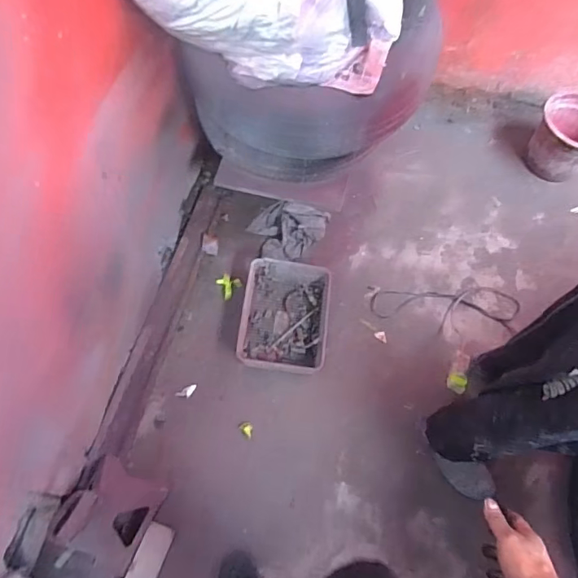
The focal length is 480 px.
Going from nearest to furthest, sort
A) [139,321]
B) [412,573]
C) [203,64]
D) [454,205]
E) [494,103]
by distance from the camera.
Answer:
1. [203,64]
2. [412,573]
3. [139,321]
4. [454,205]
5. [494,103]

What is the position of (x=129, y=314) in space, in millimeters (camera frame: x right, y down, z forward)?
(-470, 77, 1393)

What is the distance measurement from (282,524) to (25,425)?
70.8 cm

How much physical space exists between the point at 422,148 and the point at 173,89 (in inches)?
36.63

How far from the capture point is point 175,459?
4.342 ft

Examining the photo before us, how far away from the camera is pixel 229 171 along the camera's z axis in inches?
55.14

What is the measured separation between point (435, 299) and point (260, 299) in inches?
22.85

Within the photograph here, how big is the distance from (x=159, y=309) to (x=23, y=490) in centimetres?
64.5

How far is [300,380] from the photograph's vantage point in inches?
56.74

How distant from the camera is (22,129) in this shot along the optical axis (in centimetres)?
79.6

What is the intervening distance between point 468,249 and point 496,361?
0.515 m

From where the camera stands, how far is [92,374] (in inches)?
47.73

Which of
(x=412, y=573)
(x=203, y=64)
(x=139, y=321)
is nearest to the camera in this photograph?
(x=203, y=64)

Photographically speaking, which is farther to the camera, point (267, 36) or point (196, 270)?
point (196, 270)

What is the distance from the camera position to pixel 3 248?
2.636ft

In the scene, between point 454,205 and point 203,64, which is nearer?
point 203,64

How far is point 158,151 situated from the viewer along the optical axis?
1458 millimetres

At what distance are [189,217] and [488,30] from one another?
126.9 cm

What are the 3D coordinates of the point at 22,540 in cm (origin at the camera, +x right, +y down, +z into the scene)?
(-66.2, 62.4, 114.1)

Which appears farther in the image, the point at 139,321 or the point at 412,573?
the point at 139,321

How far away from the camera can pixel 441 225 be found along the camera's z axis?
1.696 m

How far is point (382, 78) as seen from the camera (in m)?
1.122

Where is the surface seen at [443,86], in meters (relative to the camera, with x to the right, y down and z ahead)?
(0.627, -0.819, 2.002)
